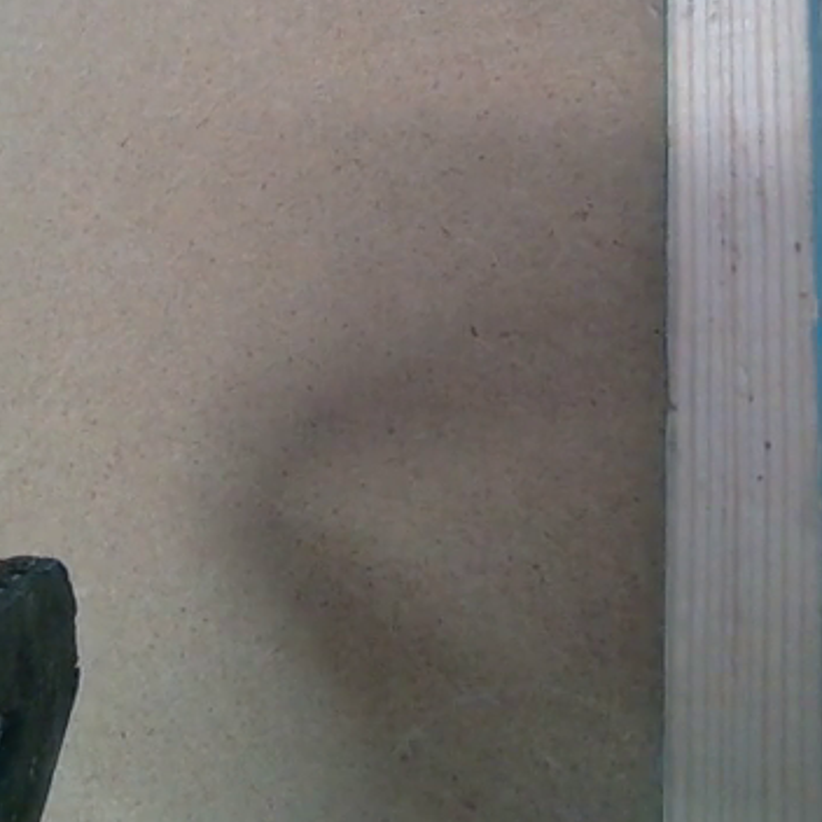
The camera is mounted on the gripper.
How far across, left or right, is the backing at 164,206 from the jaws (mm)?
left: 45
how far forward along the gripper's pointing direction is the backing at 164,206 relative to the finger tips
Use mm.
62
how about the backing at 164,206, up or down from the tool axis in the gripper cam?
up
